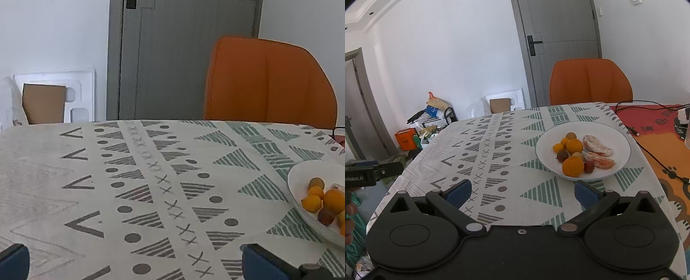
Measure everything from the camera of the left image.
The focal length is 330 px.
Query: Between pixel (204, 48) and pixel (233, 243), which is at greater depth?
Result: It's pixel (204, 48).
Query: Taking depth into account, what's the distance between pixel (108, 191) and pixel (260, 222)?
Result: About 0.20 meters, straight-line.
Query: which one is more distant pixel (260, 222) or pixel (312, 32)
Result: Pixel (312, 32) is further.
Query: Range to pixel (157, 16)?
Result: 1.68 meters.
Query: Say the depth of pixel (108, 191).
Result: Its depth is about 0.41 meters.
